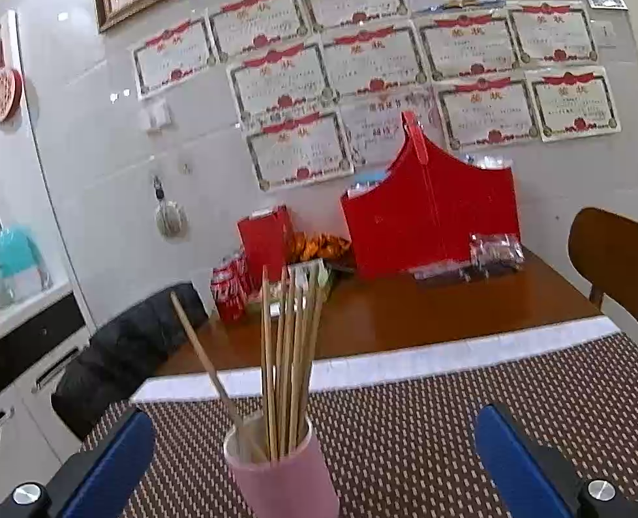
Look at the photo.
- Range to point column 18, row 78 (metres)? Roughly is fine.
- about 1.09 metres
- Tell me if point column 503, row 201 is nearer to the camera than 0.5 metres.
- nope
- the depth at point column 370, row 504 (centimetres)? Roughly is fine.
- about 34 centimetres
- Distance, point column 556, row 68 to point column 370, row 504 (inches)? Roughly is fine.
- about 45 inches
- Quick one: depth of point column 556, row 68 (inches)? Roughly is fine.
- about 36 inches
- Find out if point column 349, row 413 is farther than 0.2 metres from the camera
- yep
